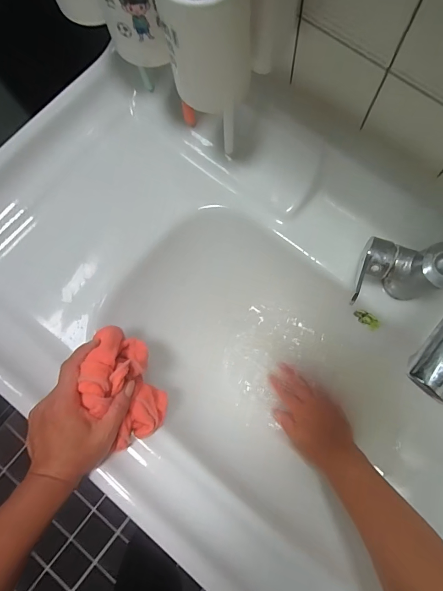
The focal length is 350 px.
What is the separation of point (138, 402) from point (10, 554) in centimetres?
15.2

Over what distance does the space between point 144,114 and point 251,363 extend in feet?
1.322

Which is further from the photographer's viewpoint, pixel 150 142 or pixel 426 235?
pixel 150 142

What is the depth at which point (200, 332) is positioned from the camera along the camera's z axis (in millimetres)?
524

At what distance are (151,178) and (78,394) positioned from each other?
34.1 cm

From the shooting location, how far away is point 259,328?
548 mm

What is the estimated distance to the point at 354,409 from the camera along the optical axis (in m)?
0.479

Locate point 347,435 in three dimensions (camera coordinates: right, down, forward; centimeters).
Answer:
(17.4, 19.1, 46.7)

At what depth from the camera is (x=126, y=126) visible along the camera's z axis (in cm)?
50.1

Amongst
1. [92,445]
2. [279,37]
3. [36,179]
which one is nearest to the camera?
[279,37]

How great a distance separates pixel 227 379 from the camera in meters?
0.530

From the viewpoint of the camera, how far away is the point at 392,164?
0.374 meters

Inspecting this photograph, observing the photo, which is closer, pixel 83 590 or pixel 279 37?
pixel 279 37

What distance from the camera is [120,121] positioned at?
0.496 metres

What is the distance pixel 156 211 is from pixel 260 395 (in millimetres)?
336

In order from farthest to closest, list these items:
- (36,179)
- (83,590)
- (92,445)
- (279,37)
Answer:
1. (83,590)
2. (36,179)
3. (92,445)
4. (279,37)

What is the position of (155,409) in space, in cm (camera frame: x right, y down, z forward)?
(-7.4, 13.1, 40.8)

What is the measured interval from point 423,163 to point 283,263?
232mm

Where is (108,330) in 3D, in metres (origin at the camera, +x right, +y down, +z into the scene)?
(-0.126, 0.039, 0.401)

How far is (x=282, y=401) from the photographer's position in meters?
0.522

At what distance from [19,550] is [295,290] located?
0.421m

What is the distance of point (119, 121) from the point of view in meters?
0.496
